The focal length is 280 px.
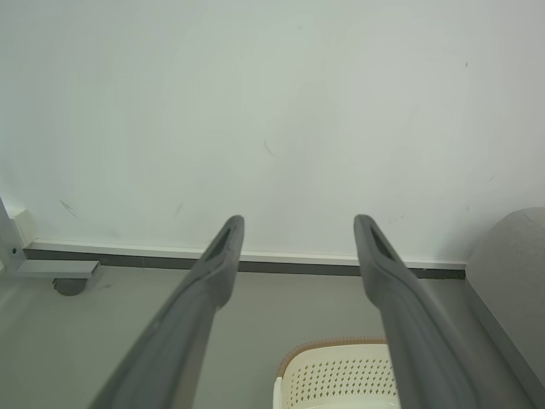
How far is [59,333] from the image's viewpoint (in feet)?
1.874

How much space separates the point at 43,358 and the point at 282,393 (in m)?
0.471

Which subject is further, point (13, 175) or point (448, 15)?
point (13, 175)

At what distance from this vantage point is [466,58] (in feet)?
1.727

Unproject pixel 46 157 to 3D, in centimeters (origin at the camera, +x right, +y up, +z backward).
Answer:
(-47.3, 9.9, -60.6)

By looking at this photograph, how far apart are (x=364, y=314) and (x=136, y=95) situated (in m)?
0.705

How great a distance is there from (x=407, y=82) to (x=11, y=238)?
876mm

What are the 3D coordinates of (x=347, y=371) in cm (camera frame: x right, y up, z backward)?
(13.5, -30.1, -47.3)

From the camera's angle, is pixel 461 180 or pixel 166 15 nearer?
pixel 166 15

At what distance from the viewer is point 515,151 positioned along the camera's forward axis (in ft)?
2.015

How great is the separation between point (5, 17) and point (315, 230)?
0.731 metres

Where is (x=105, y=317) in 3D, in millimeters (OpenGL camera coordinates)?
(-367, -248, -616)

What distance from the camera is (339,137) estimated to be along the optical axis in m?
0.599

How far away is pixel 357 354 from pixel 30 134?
764 millimetres

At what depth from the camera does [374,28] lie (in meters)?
0.508

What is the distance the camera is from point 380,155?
2.032 ft

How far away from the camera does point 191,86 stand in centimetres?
55.3

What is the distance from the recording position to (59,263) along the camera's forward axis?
638 millimetres

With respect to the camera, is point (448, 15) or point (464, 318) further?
point (464, 318)

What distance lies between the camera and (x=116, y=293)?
2.207 ft

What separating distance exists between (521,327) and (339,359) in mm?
376
